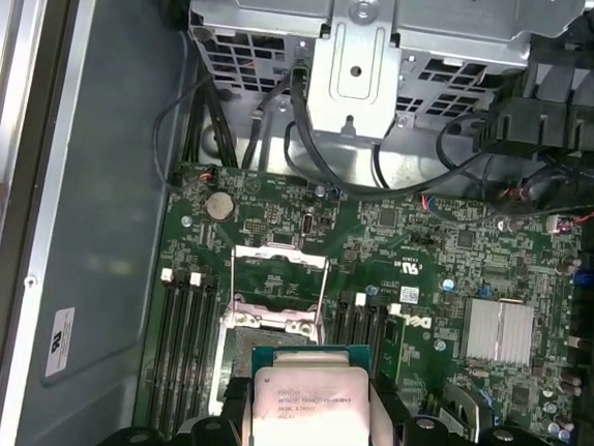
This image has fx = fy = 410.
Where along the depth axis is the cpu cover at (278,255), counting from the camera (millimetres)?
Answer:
That's 297 millimetres.
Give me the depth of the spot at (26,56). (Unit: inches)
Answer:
The spot at (26,56) sits about 13.3 inches away.
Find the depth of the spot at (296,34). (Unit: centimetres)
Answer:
It's about 23.3 centimetres away.
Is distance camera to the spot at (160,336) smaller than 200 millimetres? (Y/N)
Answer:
N
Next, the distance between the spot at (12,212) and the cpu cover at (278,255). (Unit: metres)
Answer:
I'd say 0.176 metres.
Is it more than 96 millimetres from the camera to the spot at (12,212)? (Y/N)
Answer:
Y
